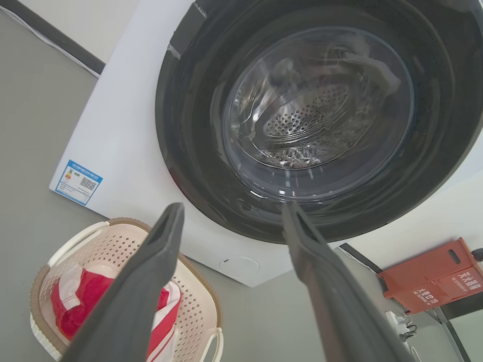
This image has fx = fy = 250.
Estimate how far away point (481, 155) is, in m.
0.41
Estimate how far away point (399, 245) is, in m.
1.30
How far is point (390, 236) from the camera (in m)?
1.27
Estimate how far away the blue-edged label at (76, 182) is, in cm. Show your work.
Real size ≈ 7.1 cm
Edge pixels: (62, 175), (93, 192)
Apparent size = √((93 − 62)² + (192 − 175)²) = 35 px
Distance from the camera = focal length × real size / apparent size = 250 × 7.1 / 35 = 50.7 cm
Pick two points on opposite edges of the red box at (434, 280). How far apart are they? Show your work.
Real size ≈ 29.1 cm
Edge pixels: (424, 253), (443, 303)
Apparent size = √((443 − 424)² + (303 − 253)²) = 53 px
